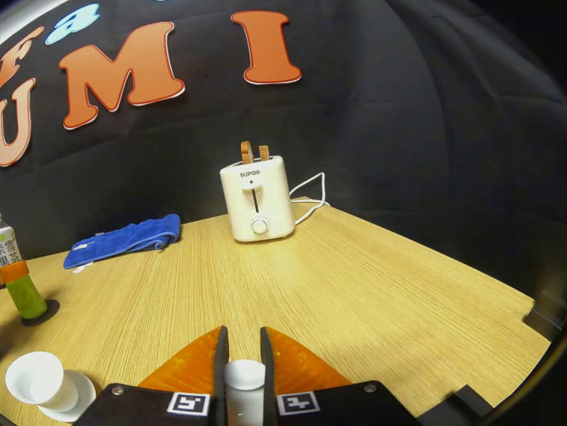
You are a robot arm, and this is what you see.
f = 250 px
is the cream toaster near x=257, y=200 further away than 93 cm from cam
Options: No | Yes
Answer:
No
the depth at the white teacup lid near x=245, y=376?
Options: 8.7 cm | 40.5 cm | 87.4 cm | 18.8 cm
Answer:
8.7 cm
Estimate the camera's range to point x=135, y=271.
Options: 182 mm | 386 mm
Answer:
386 mm
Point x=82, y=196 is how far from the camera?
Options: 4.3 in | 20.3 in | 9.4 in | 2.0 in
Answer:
20.3 in
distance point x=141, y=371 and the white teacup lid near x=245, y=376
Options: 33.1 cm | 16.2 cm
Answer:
16.2 cm
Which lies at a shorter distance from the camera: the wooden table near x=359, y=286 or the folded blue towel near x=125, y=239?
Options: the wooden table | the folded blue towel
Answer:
the wooden table
